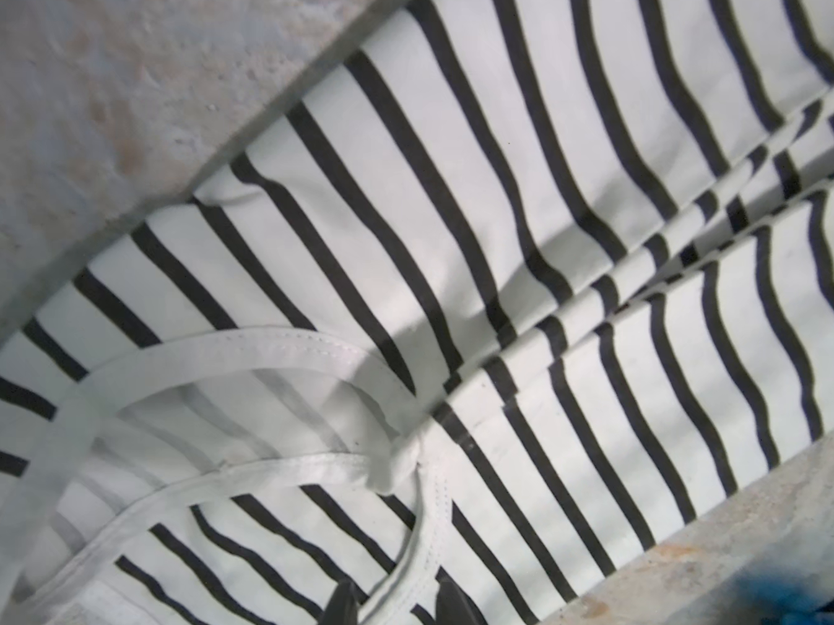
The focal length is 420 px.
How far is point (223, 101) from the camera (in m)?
0.108
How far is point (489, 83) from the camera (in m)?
0.113
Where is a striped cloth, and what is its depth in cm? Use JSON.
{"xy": [607, 232], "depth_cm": 13.1}
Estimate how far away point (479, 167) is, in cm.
12.0
